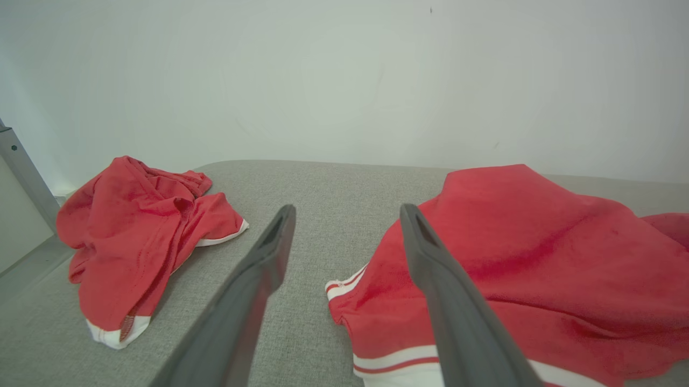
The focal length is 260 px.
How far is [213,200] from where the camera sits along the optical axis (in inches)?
11.13

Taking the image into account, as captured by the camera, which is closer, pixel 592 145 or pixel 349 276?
pixel 349 276

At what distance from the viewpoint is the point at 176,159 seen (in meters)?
0.690

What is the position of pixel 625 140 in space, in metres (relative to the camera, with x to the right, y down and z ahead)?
(0.617, -0.145, 0.538)

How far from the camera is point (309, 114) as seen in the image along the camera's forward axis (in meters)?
0.591

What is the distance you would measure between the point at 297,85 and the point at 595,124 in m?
0.646

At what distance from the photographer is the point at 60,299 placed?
22.6cm

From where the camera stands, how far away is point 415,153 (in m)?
0.611

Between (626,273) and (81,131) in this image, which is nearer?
(626,273)

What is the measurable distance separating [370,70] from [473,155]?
30.0 centimetres

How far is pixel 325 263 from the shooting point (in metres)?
0.250

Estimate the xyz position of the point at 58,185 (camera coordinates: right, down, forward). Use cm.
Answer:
(-90.5, -6.4, 78.1)

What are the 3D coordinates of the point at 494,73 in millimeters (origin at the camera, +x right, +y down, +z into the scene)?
(302, -265, 509)

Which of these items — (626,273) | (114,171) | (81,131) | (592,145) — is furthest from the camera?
(81,131)

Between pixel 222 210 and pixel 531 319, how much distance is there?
0.290 meters

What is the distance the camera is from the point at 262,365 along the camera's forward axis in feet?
0.582

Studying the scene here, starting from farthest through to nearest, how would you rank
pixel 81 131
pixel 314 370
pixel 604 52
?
pixel 81 131 → pixel 604 52 → pixel 314 370

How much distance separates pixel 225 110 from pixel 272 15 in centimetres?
23.1

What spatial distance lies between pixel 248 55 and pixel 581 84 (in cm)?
68.5

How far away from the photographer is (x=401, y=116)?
1.878 feet

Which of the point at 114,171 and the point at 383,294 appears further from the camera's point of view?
the point at 114,171

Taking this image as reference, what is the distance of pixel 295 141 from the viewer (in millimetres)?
627

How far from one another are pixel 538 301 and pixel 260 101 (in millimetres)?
608
